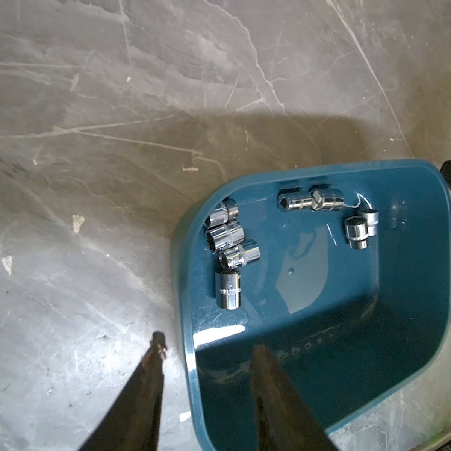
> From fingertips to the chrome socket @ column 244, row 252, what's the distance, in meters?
0.103 m
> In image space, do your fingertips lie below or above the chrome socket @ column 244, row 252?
below
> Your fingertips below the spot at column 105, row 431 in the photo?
no
